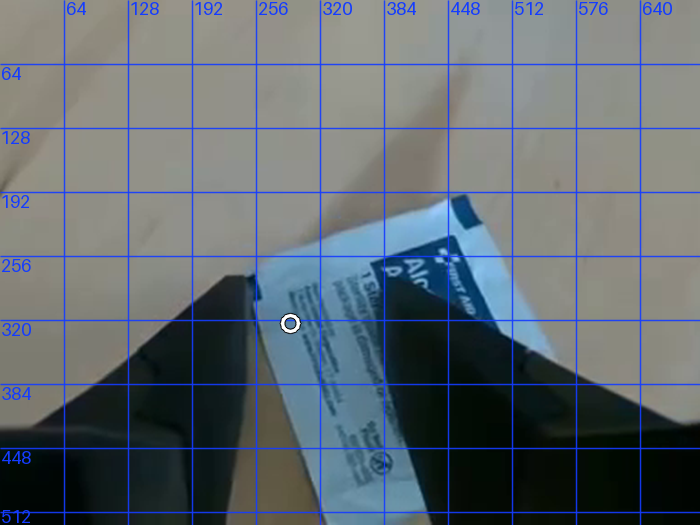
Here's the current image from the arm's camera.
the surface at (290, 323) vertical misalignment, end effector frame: 0.3 centimetres down
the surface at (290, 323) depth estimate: 10.6 centimetres
